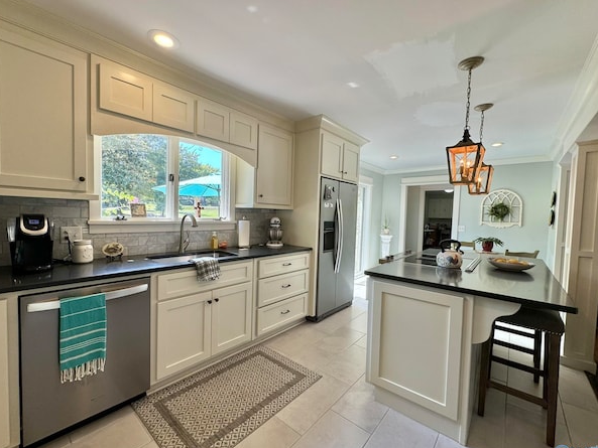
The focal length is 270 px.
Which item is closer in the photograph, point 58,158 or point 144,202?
point 58,158

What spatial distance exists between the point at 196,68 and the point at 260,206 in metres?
1.40

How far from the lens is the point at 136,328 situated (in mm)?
1724

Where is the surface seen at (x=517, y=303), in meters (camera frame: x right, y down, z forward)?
(1.15, 0.42, 1.44)

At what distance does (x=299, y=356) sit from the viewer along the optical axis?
2.48m

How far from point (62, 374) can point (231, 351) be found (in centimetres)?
128

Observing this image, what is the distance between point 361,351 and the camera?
8.63 ft

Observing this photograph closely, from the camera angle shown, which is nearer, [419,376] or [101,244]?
[419,376]

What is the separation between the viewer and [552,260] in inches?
157

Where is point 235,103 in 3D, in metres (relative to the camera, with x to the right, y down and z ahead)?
(-0.63, -1.19, 2.63)

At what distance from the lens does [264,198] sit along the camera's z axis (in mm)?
3022

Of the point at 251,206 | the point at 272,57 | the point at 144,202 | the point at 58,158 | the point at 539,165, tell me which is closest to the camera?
the point at 58,158

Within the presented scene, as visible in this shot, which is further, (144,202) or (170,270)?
(144,202)

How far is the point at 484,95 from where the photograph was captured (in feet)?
8.18

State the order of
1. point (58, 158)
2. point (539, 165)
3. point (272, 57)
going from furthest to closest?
point (539, 165) > point (272, 57) > point (58, 158)

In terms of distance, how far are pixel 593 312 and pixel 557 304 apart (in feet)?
6.12

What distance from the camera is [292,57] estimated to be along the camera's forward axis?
6.55ft

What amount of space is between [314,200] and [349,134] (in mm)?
1098

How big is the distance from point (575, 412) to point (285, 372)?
206cm

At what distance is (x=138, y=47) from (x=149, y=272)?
159 centimetres

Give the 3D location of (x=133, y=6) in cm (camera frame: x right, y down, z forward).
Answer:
(-94, -124, 151)

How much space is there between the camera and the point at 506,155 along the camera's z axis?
4.76 meters

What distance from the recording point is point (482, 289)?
153cm
